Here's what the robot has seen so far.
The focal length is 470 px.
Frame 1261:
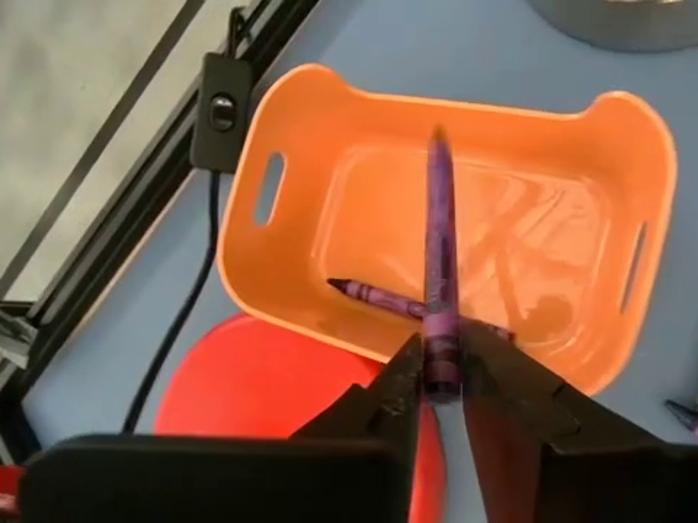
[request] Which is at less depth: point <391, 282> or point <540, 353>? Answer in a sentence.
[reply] Between point <391, 282> and point <540, 353>, the one more in the foreground is point <540, 353>.
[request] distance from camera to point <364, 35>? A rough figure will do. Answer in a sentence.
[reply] From where the picture was taken, point <364, 35> is about 10 inches away.
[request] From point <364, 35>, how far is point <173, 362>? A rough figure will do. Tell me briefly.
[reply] Straight-line distance, point <364, 35> to point <173, 362>: 8 inches.
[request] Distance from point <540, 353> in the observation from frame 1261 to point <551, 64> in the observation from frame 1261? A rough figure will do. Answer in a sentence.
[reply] As the crow flies, point <551, 64> in the observation from frame 1261 to point <540, 353> in the observation from frame 1261 is 5 inches.
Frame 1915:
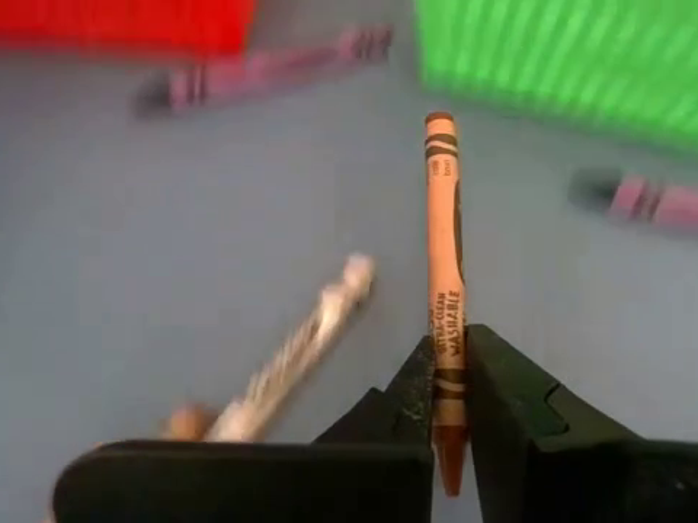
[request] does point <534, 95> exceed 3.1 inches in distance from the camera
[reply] yes
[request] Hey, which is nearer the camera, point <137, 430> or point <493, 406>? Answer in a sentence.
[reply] Between point <137, 430> and point <493, 406>, the one that comes first in depth is point <493, 406>.
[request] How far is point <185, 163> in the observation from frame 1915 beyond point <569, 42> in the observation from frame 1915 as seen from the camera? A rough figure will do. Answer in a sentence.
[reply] The depth gap between point <569, 42> in the observation from frame 1915 and the farther point <185, 163> in the observation from frame 1915 is 1 inch.
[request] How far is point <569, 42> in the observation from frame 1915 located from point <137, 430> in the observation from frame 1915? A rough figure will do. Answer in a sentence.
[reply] A string stretched from point <569, 42> in the observation from frame 1915 to point <137, 430> in the observation from frame 1915 would measure 6 inches.
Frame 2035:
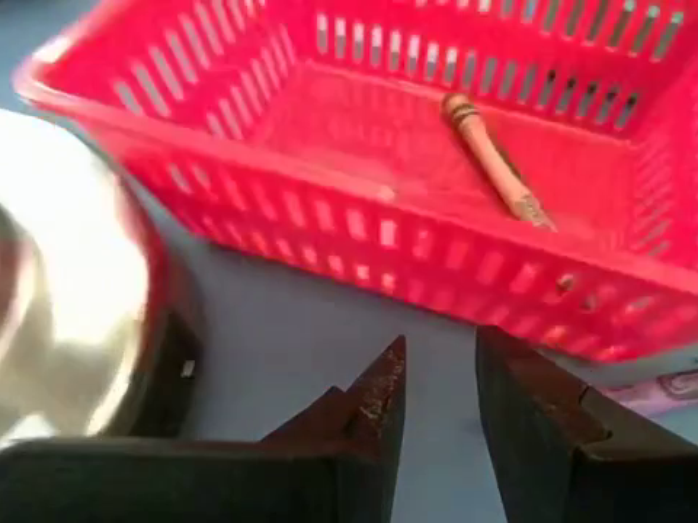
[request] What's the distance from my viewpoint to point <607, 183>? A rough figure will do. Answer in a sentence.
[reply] The z-distance from the camera to point <607, 183> is 6 inches.
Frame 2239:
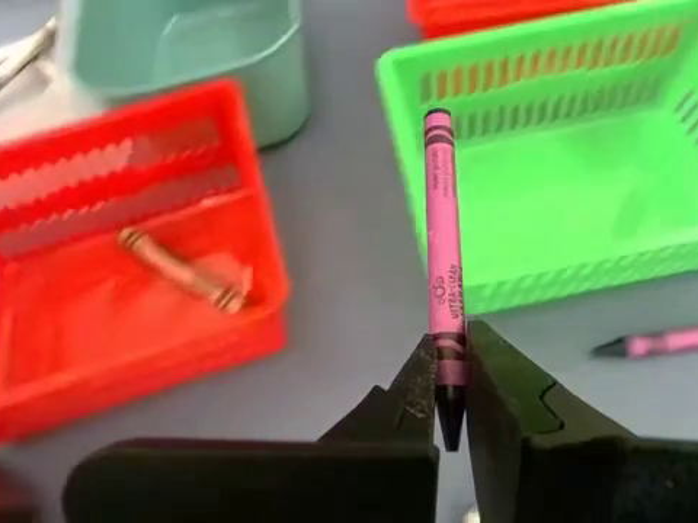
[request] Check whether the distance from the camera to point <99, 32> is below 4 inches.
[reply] no
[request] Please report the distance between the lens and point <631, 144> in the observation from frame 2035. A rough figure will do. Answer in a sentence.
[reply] The camera sees point <631, 144> in the observation from frame 2035 at a depth of 6 inches.
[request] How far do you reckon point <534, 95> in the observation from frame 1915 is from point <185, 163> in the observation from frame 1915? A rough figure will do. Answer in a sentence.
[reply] The actual distance between point <534, 95> in the observation from frame 1915 and point <185, 163> in the observation from frame 1915 is close to 4 inches.
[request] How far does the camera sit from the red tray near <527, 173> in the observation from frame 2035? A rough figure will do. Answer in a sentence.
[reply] From the lens, the red tray near <527, 173> in the observation from frame 2035 is about 6 inches away.
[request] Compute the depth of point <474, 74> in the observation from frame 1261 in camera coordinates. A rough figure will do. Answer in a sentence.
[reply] Point <474, 74> in the observation from frame 1261 sits 9 inches from the camera.
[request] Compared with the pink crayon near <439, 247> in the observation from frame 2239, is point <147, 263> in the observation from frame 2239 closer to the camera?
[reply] no
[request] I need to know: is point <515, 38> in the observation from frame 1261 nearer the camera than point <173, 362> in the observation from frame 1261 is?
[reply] yes
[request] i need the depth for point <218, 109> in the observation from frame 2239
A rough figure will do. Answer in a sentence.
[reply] The range from the camera to point <218, 109> in the observation from frame 2239 is 8 inches.
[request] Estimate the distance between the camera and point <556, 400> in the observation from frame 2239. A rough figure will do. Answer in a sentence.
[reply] The z-distance from the camera to point <556, 400> in the observation from frame 2239 is 3 inches.
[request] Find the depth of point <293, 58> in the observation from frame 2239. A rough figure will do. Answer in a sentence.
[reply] From the lens, point <293, 58> in the observation from frame 2239 is about 8 inches away.
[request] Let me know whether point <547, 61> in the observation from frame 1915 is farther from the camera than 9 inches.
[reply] no
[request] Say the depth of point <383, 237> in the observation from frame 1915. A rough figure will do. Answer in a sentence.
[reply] The distance from the camera to point <383, 237> in the observation from frame 1915 is 5 inches.
